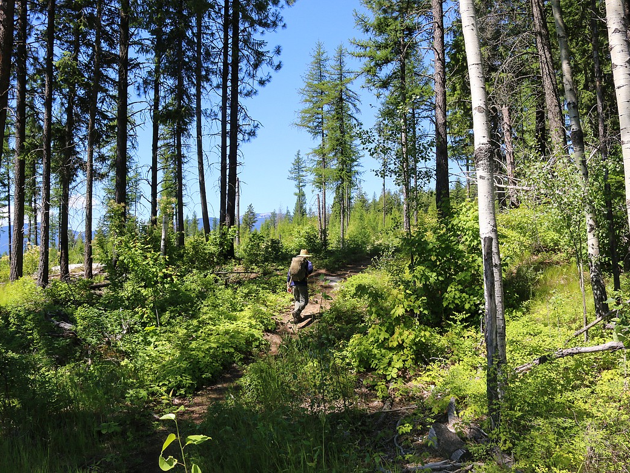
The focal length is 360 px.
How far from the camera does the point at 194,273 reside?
35.1 feet

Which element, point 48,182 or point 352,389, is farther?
point 48,182

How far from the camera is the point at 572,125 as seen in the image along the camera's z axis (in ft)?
21.1

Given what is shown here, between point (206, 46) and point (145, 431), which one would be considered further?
point (206, 46)

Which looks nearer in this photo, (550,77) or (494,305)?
(494,305)

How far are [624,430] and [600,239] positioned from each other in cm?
467

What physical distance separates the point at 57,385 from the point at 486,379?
5.82 meters

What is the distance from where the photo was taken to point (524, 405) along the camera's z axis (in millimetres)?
3647

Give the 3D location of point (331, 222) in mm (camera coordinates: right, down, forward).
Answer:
(2195, -1926, 50904)

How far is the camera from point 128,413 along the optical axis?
4.88m

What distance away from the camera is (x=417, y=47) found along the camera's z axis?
40.0 ft

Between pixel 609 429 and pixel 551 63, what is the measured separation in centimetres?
692

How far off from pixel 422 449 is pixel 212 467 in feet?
7.39

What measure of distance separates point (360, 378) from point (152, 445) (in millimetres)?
3251

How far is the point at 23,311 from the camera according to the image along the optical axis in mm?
7686

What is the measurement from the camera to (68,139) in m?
13.4

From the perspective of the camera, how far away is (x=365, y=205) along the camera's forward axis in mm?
66808

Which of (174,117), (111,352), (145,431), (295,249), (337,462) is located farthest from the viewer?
(295,249)

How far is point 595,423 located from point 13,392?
6678 mm

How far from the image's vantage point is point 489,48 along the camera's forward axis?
978 centimetres

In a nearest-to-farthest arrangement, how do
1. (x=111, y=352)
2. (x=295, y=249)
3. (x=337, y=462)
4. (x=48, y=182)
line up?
(x=337, y=462), (x=111, y=352), (x=48, y=182), (x=295, y=249)

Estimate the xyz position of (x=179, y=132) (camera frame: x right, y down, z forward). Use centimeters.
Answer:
(-650, -494, 1672)

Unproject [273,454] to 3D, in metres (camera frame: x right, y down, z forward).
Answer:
(-0.43, 2.22, 3.62)
